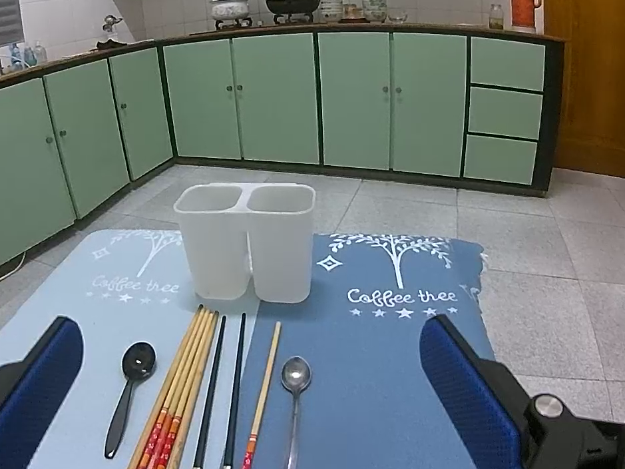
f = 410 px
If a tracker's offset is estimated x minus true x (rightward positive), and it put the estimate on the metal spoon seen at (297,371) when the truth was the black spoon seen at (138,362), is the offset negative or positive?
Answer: positive
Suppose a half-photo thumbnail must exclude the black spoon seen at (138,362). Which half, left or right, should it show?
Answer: right
